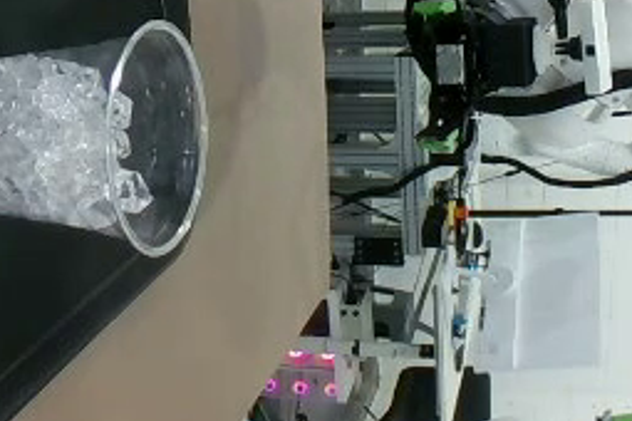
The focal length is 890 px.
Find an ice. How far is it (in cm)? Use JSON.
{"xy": [18, 134], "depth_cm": 32.0}
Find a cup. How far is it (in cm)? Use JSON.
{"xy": [83, 137], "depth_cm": 31.9}
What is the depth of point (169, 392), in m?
0.628
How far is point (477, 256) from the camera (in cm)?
264.3
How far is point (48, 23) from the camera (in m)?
0.443
